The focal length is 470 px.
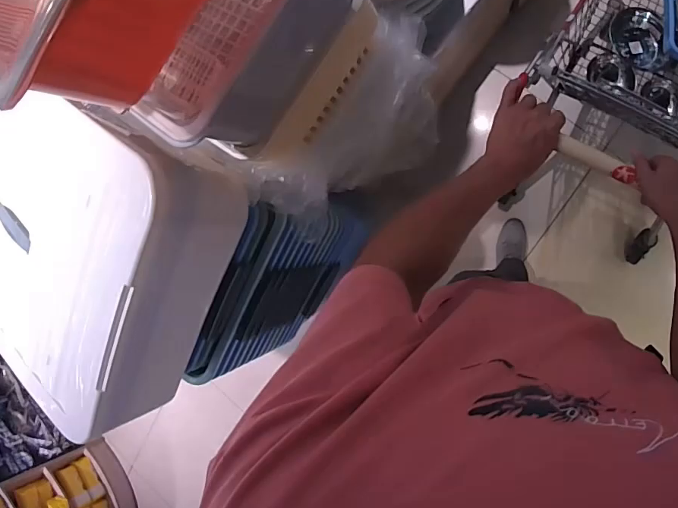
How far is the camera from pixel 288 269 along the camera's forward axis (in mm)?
897

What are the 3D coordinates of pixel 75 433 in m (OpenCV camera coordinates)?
(-0.407, 0.265, 0.583)

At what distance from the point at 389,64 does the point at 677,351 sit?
625 millimetres

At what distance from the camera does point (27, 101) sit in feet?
1.994

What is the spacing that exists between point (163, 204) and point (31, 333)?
1.135 feet

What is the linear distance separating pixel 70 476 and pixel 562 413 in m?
2.315

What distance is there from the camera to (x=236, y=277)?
80.4cm

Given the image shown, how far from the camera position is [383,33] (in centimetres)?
71.5

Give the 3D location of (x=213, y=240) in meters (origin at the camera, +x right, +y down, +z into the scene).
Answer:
(-0.194, -0.020, 0.698)

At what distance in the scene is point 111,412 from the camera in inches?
23.12

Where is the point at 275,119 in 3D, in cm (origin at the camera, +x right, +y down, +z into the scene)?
(-9.2, -18.5, 62.6)

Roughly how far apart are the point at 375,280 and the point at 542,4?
59.18 inches

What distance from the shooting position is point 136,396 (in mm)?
649

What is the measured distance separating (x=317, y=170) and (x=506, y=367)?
1.692ft

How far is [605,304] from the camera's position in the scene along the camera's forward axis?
1332 millimetres

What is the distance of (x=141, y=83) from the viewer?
14.85 inches

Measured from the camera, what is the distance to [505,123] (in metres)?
0.531
